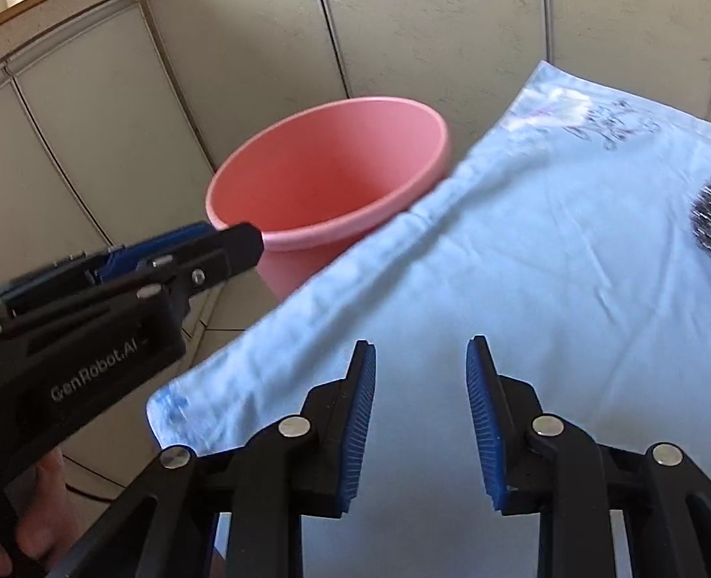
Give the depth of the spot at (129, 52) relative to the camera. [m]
I'd say 0.608m.
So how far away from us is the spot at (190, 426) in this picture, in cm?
Roughly 19.6cm.
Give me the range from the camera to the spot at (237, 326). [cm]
91.3cm.
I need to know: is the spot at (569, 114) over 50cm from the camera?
No.
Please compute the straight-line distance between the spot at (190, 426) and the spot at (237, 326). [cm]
It's about 74.1cm.
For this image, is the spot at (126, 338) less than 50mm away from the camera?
No.
